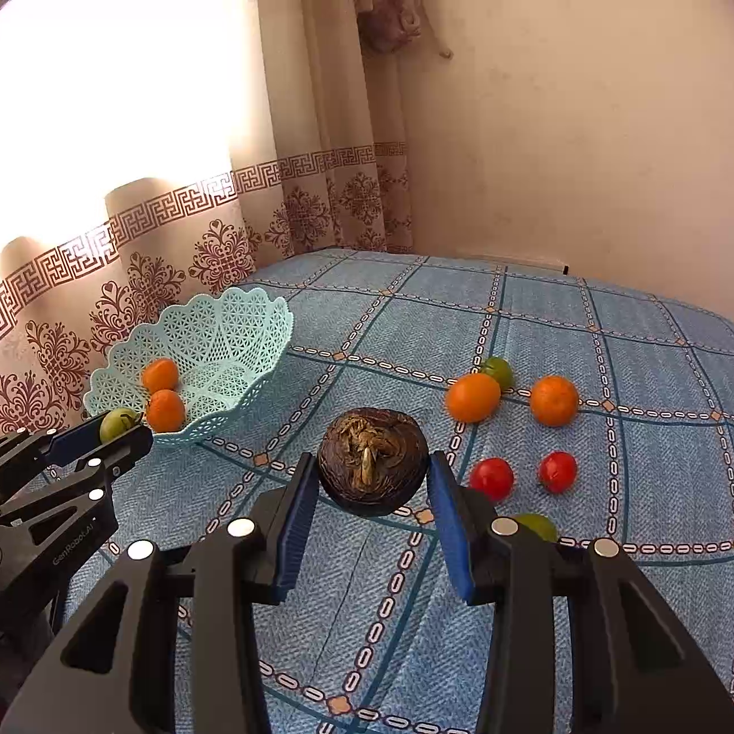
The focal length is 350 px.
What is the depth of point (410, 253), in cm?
125.1
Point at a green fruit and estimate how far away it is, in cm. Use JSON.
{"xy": [123, 419], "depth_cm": 16.0}
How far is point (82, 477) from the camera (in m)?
0.110
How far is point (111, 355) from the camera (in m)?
0.290
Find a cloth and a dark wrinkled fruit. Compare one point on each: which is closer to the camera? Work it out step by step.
Cloth: at (653, 457), depth ≈ 20.2 cm
Dark wrinkled fruit: at (374, 454), depth ≈ 10.7 cm
Depths: 10.7 < 20.2
Closer: dark wrinkled fruit
